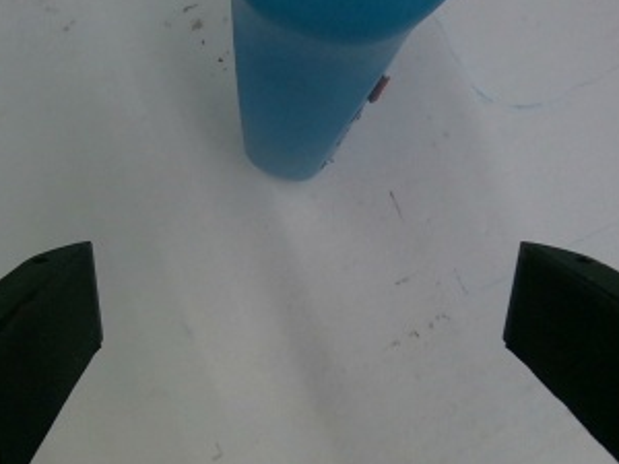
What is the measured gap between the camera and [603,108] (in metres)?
0.25

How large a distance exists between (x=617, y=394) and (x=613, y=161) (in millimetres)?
216

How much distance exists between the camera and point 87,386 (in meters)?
0.22

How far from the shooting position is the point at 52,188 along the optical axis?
0.716ft

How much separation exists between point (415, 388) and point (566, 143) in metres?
0.15

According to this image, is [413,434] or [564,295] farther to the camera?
[413,434]

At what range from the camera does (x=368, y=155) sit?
238 millimetres

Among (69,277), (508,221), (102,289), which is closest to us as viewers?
(69,277)

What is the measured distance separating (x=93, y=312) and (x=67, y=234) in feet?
0.50

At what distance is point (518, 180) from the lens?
246 mm

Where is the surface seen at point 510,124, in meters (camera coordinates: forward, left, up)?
(0.247, -0.104, 0.056)

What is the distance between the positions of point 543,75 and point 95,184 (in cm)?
24.2

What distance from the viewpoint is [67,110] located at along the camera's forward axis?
221mm

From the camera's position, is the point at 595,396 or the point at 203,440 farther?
the point at 203,440

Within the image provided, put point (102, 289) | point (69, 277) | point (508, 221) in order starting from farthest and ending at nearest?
point (508, 221) → point (102, 289) → point (69, 277)

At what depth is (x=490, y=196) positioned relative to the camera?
0.801 feet

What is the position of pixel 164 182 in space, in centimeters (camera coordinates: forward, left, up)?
(22.5, 7.5, 2.6)

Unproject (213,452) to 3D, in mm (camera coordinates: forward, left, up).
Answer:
(222, 49, -112)

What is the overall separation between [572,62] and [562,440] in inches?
7.75

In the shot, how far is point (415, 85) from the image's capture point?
0.24m

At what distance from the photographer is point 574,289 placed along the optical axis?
0.08 meters

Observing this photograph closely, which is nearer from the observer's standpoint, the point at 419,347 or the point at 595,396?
the point at 595,396

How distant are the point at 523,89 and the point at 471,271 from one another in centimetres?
10.0
